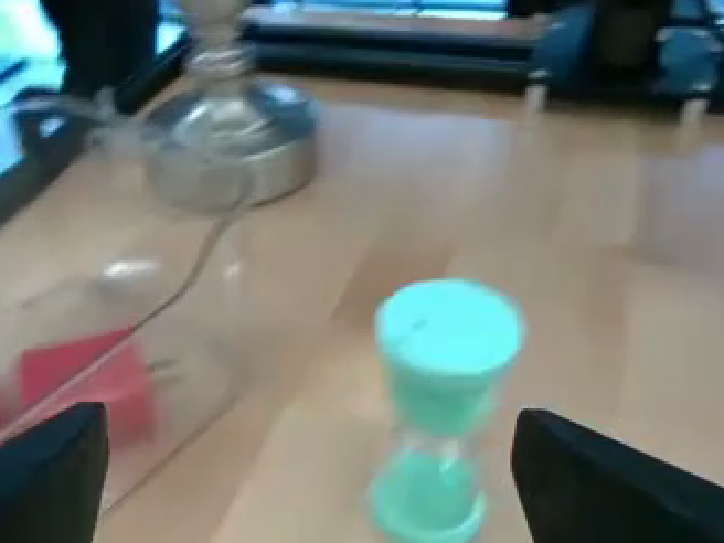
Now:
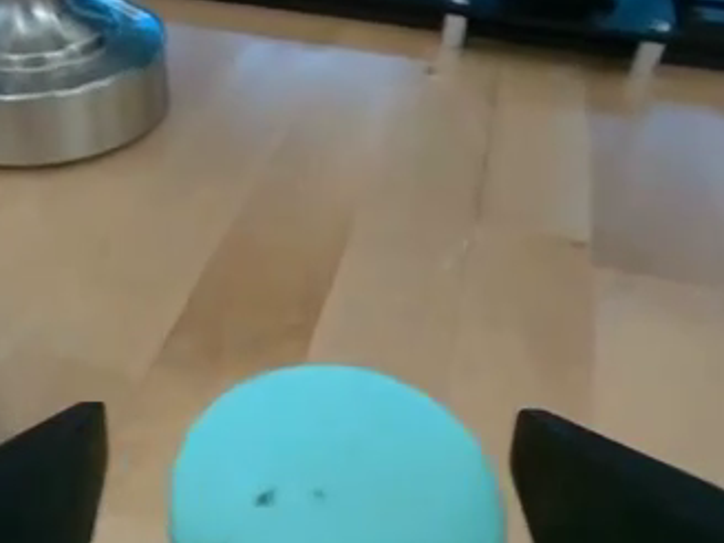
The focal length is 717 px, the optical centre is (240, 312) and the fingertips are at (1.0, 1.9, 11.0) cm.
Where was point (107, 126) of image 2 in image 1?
[280, 179]
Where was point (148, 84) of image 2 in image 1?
[310, 149]
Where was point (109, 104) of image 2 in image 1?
[282, 164]
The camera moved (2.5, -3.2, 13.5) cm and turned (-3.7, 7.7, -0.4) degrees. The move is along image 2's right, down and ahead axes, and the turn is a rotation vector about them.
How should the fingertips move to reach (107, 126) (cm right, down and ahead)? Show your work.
Match in image 1: (280, 179)
Lens distortion: small
Corrected for the turn = (280, 179) rotated by (3.7, -7.7, 0.4) degrees = (184, 130)
Shift in x = 184 − 107 = 77 px
Pixels from centre = 184 − 240 = -56 px
Depth = (focal length × move right − pixels from centre × move ahead) ÷ shift = (717 × 2.5 − (-56) × 13.5) ÷ 77 = (1792.5 − (-756)) ÷ 77 = 2548.5 ÷ 77 = 33.1 cm
Right of the camera = (x − centre x) × depth ÷ focal length = (107 − 240) × 33.1 ÷ 717 = -6.1 cm
Down from the camera = (y − centre y) × depth ÷ focal length = (126 − 312) × 33.1 ÷ 717 = -8.6 cm
Offset = (right, down, depth) − fingertips = (-6.1, -8.6, 33.1) − (1.0, 1.9, 11.0) = (-7.1, -10.5, 22.1) cm
Is that point where the fingertips would close? no
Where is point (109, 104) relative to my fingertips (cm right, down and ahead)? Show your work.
Match in image 1: (282, 164)
Lens distortion: small
Corrected for the turn = (282, 164) rotated by (3.7, -7.7, 0.4) degrees = (187, 115)
Shift in x = 187 − 109 = 78 px
Pixels from centre = 187 − 240 = -53 px
Depth = (focal length × move right − pixels from centre × move ahead) ÷ shift = (717 × 2.5 − (-53) × 13.5) ÷ 78 = (1792.5 − (-715.5)) ÷ 78 = 2508 ÷ 78 = 32.2 cm
Right of the camera = (x − centre x) × depth ÷ focal length = (109 − 240) × 32.2 ÷ 717 = -5.9 cm
Down from the camera = (y − centre y) × depth ÷ focal length = (104 − 312) × 32.2 ÷ 717 = -9.3 cm
Offset = (right, down, depth) − fingertips = (-5.9, -9.3, 32.2) − (1.0, 1.9, 11.0) = (-6.9, -11.2, 21.2) cm
Is that point where the fingertips would close? no
